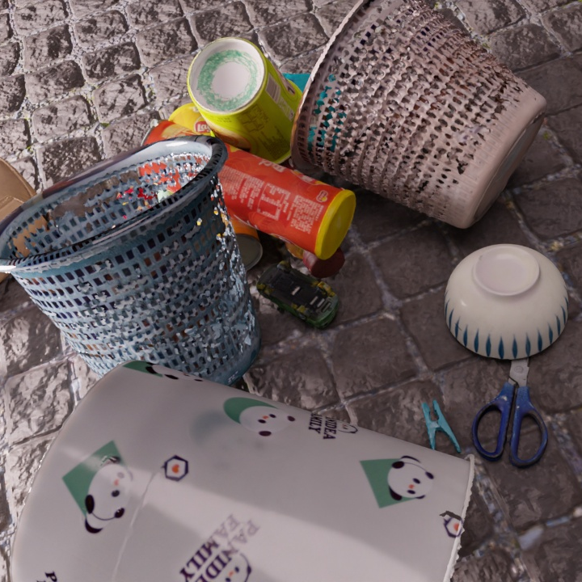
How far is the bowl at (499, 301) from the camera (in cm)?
70.0
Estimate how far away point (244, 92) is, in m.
0.705
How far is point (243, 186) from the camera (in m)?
0.704
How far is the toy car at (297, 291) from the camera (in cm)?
75.9
